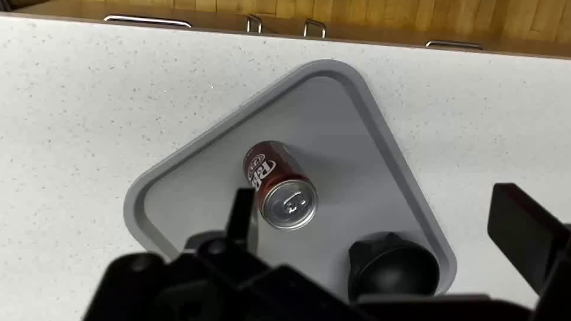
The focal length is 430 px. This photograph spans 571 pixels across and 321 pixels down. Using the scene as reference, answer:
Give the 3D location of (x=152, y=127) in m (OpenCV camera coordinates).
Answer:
(-0.138, -0.035, 0.452)

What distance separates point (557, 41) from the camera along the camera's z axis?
61.37 inches

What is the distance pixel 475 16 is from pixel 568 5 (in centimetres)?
37.8

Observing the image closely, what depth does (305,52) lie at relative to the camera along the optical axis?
0.461 m

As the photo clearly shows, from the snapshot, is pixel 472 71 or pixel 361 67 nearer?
pixel 361 67

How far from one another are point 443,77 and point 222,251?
0.470m

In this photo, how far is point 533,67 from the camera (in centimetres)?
54.2

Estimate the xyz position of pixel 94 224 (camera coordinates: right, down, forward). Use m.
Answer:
(-0.209, 0.070, 0.477)

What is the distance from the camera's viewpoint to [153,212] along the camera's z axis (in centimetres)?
48.7

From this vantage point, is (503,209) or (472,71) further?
(472,71)

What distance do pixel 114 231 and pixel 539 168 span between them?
569 millimetres

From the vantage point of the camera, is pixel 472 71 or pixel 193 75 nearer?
pixel 193 75

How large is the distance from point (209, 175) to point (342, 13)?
1004mm

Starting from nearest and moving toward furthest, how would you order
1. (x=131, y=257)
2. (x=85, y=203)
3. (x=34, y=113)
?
1. (x=131, y=257)
2. (x=34, y=113)
3. (x=85, y=203)

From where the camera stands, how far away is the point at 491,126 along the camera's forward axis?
0.561 m

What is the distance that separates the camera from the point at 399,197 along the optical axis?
0.566m

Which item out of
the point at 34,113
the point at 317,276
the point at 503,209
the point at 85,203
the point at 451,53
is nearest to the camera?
the point at 503,209

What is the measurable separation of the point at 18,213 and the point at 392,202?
431 millimetres

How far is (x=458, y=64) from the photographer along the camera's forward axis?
514 millimetres

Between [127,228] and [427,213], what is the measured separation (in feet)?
1.216

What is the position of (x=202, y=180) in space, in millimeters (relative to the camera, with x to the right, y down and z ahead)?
(-93, 23, 487)

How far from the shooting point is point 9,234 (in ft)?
1.501

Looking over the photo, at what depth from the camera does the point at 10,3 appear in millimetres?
727
